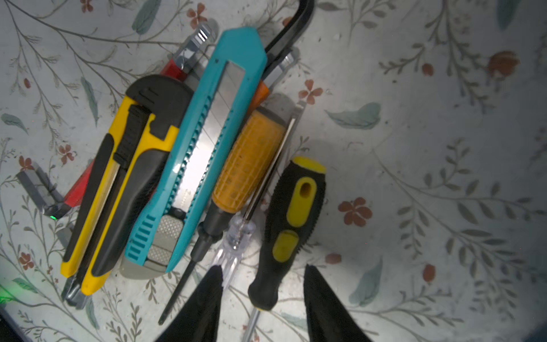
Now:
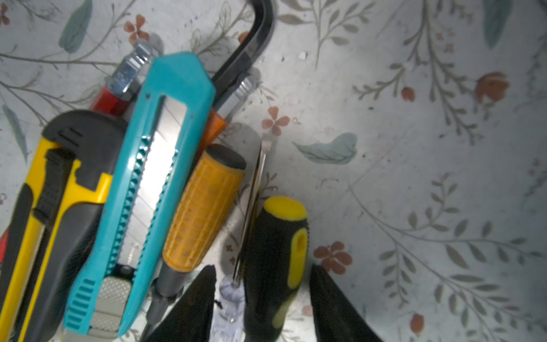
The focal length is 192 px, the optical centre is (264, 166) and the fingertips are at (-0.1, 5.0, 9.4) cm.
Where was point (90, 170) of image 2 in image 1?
[162, 122]
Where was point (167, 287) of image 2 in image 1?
[212, 227]
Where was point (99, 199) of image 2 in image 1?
[166, 148]
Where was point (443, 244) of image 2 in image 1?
[455, 201]
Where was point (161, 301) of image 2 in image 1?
[206, 239]
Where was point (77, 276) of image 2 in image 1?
[141, 212]
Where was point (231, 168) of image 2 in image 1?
[276, 123]
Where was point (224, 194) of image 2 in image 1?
[268, 145]
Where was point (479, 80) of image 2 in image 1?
[492, 58]
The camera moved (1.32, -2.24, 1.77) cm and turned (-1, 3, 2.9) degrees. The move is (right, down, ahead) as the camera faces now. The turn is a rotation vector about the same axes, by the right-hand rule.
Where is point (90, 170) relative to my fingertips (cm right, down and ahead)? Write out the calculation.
Same point in image 1: (162, 122)
Lens distortion: small
Without the rotation = (162, 122) rotated by (1, -3, -2.9) degrees = (146, 123)
Parallax in x = 146 − 90 = 56 px
Pixels from centre = 146 − 264 = -118 px
Depth = (focal length × move right − pixels from centre × move ahead) ÷ parallax = (192 × 1.32 − (-118) × 1.77) ÷ 56 = (253.44 − (-208.86)) ÷ 56 = 462.3 ÷ 56 = 8.3 cm
Right of the camera = (x − centre x) × depth ÷ focal length = (90 − 264) × 8.3 ÷ 192 = -7.5 cm
Down from the camera = (y − centre y) × depth ÷ focal length = (170 − 166) × 8.3 ÷ 192 = 0.2 cm
Offset = (right, down, depth) − fingertips = (-7.5, 0.2, 8.3) − (-0.1, 5.0, 9.4) = (-7.4, -4.8, -1.1) cm
Is that point where the fingertips would close? no
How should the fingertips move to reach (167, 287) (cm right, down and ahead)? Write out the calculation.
Same point in image 1: (212, 227)
Lens distortion: small
Without the rotation = (212, 227) rotated by (1, -3, -2.9) degrees = (204, 227)
Parallax in y = 227 − 287 = -60 px
Pixels from centre = 227 − 166 = 61 px
Depth = (focal length × move down − pixels from centre × move ahead) ÷ parallax = (192 × (-2.24) − 61 × 1.77) ÷ (-60) = (-430.08 − 107.97) ÷ (-60) = -538.05 ÷ (-60) = 9.0 cm
Right of the camera ≈ -4.5 cm
Down from the camera ≈ 5.3 cm
Offset = (right, down, depth) − fingertips = (-4.5, 5.3, 9.0) − (-0.1, 5.0, 9.4) = (-4.4, 0.3, -0.4) cm
Is that point where the fingertips would close? maybe
